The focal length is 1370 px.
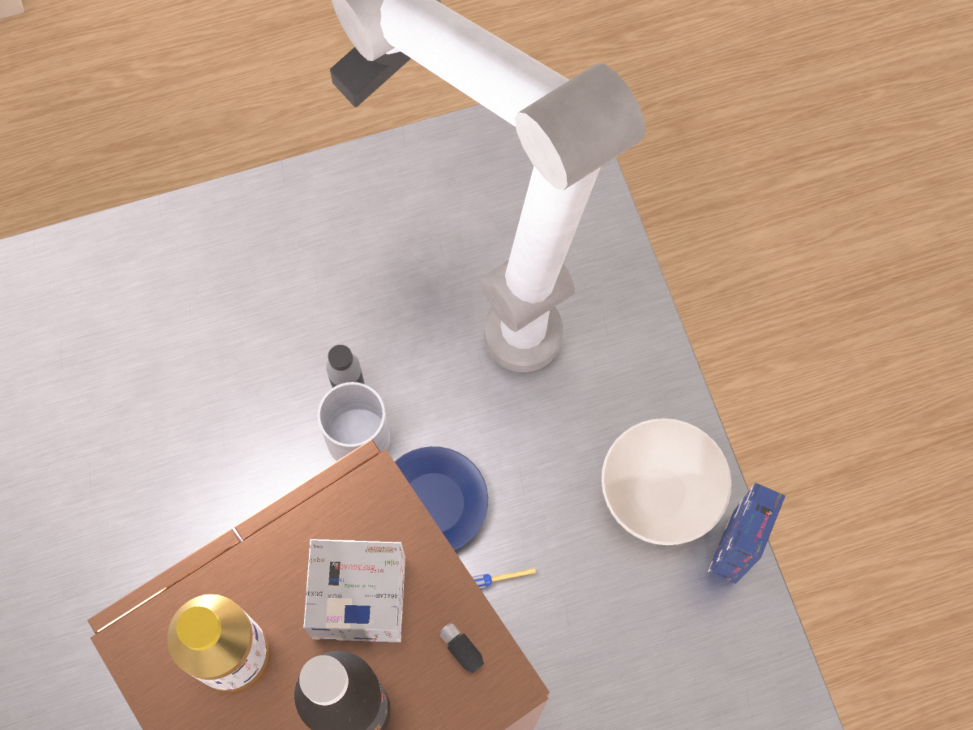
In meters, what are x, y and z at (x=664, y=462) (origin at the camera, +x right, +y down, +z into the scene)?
(0.232, 0.128, 1.790)

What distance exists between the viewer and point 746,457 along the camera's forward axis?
108.04 inches

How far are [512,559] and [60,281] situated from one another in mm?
726

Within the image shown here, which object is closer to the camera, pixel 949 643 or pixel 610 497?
pixel 610 497

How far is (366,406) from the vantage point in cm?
179.7

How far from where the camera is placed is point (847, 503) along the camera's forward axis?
106.88 inches

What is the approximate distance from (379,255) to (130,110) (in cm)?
133.3

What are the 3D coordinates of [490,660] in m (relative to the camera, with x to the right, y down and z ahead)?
(0.003, 0.241, 1.116)

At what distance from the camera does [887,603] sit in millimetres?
2649

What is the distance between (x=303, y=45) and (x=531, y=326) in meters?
1.55

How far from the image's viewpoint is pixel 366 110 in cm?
299.9

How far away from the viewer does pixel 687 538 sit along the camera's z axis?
5.622 ft

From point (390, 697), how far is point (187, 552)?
716 millimetres

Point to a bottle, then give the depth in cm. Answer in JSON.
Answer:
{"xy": [217, 643], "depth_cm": 99.7}

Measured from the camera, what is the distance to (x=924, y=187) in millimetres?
2945

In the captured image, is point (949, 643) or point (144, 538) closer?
point (144, 538)

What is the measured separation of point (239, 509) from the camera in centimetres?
177.2
